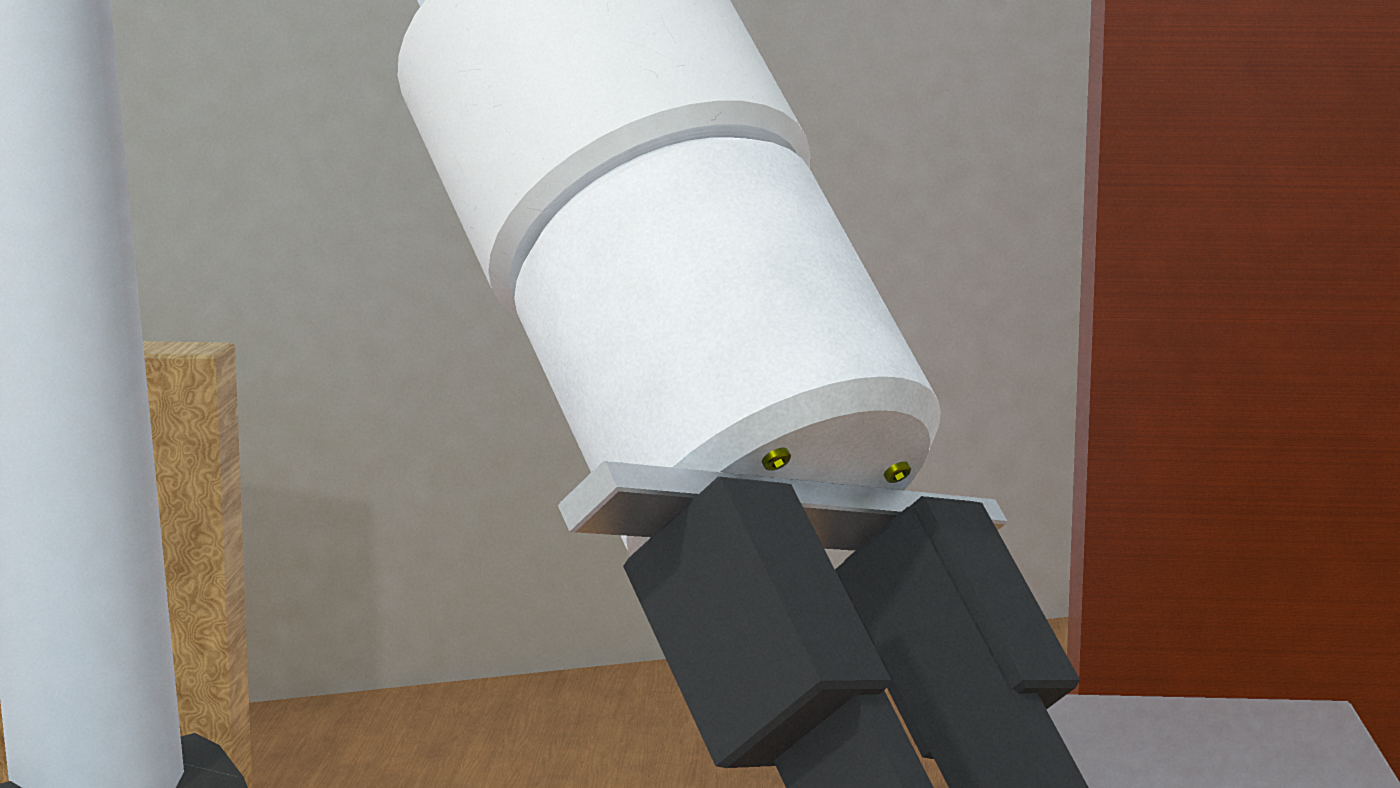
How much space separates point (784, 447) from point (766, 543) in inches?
1.01

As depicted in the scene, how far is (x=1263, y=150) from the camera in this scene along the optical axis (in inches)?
97.85

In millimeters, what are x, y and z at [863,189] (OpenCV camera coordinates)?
(234, -293, 3348)

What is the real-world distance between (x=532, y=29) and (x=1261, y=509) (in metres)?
2.244

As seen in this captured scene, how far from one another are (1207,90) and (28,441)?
6.720 ft

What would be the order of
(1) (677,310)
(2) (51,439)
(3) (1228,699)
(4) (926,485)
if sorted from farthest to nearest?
(4) (926,485)
(3) (1228,699)
(2) (51,439)
(1) (677,310)

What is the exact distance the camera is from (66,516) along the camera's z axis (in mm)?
585

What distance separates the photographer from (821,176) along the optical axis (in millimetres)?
3324

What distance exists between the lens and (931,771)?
9.705 ft

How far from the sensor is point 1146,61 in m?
2.474

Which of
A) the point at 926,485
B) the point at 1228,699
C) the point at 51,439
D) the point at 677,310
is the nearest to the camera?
the point at 677,310

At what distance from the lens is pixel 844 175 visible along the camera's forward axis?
333.5 centimetres

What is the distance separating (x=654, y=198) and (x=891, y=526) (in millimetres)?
73

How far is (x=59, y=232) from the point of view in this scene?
577 mm

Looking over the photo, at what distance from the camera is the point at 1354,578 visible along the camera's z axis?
257.5cm

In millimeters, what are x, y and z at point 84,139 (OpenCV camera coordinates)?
(-153, -63, 580)

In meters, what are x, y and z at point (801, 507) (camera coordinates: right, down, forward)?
(0.017, 0.019, 0.387)

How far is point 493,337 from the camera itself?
321.3cm

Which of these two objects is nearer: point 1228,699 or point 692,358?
point 692,358

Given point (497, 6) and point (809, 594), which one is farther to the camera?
point (497, 6)

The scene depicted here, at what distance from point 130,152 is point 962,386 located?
1.247 metres

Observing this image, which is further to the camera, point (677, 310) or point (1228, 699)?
point (1228, 699)

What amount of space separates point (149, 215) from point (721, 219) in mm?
2728
